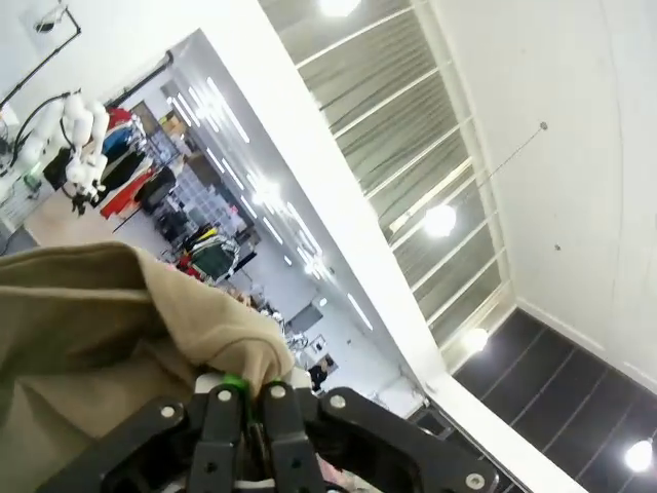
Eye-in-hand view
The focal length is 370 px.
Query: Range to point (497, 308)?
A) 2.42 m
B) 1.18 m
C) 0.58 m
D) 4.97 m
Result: D
